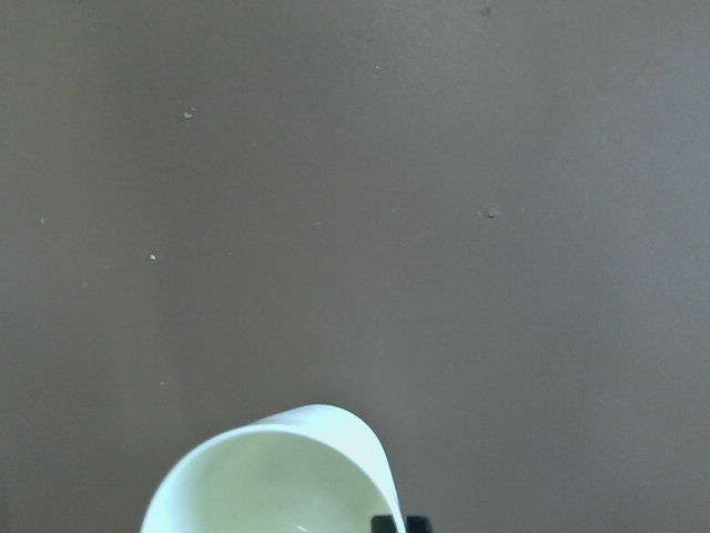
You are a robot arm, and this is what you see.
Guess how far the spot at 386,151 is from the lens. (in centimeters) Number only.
23.6
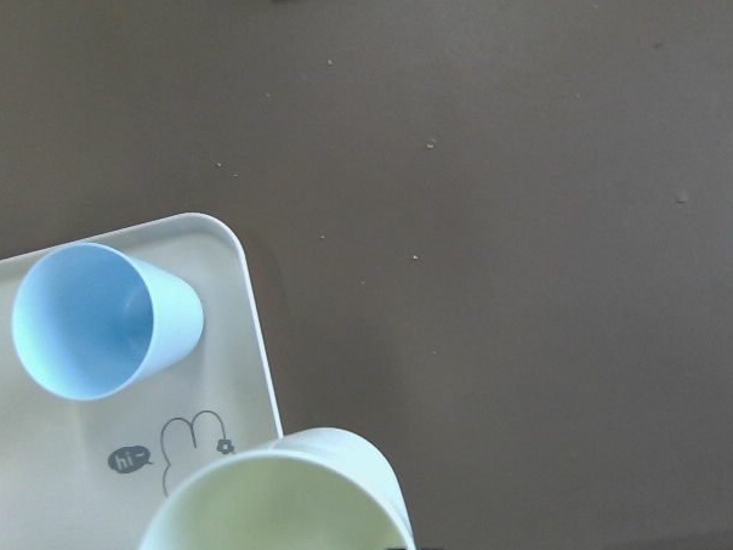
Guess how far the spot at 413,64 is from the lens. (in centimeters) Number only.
34.8
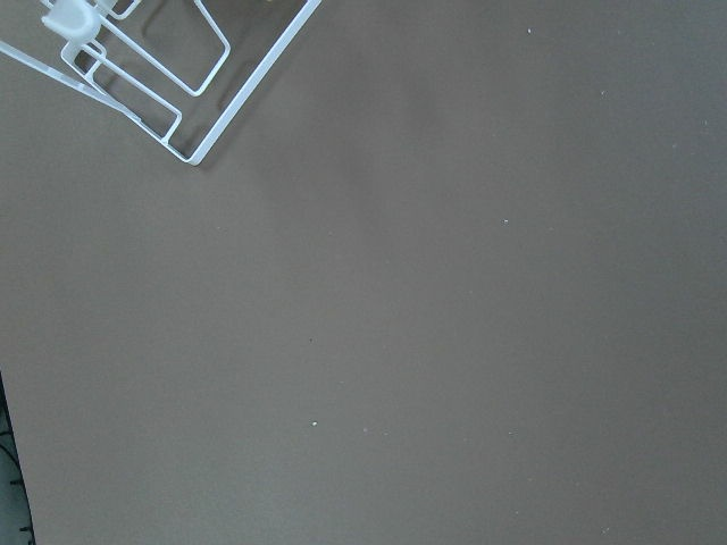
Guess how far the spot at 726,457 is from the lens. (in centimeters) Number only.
35.8
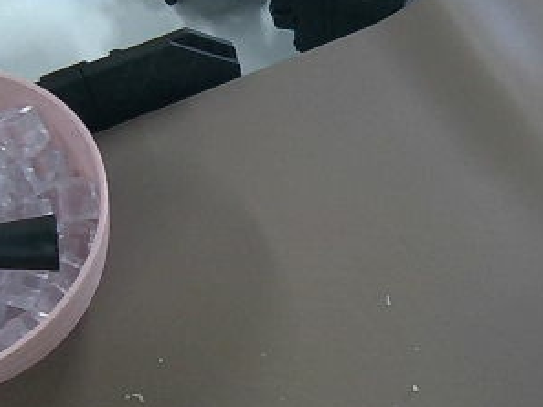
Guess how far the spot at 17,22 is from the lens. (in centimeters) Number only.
78.6
